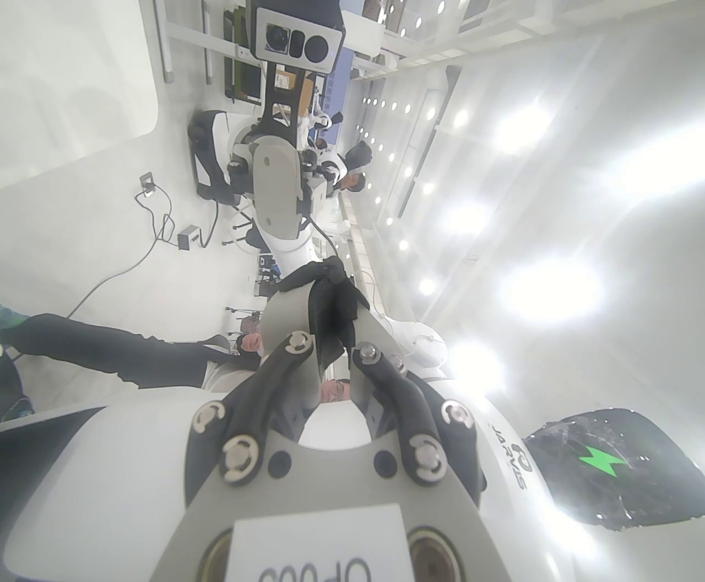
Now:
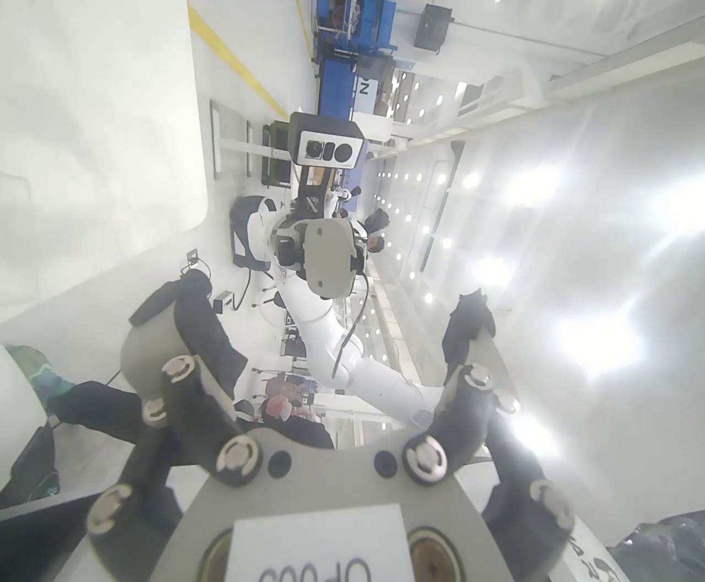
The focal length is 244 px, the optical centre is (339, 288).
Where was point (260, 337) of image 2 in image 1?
[233, 277]
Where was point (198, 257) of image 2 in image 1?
[154, 183]
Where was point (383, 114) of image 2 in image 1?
[374, 18]
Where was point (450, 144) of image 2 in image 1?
[445, 70]
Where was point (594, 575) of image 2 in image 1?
[509, 454]
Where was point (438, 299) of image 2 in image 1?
[412, 247]
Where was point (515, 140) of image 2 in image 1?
[514, 72]
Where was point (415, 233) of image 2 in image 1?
[396, 175]
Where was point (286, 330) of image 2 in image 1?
[260, 272]
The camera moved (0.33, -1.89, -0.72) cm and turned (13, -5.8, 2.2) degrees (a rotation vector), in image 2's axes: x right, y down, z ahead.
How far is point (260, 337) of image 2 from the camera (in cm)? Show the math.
Same point in image 1: (233, 277)
Lens distortion: small
Corrected for the turn = (233, 277) rotated by (-13, 5.8, -2.2) degrees = (260, 336)
Shift in y = 336 − 337 = -1 px, too small to triangulate
Estimated depth ≈ 344.3 cm
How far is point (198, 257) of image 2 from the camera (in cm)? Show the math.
Same point in image 1: (154, 183)
Lens distortion: small
Corrected for the turn = (154, 183) rotated by (-13, 5.8, -2.2) degrees = (198, 254)
Shift in y = 254 − 257 = -3 px, too small to triangulate
Estimated depth ≈ 173.3 cm
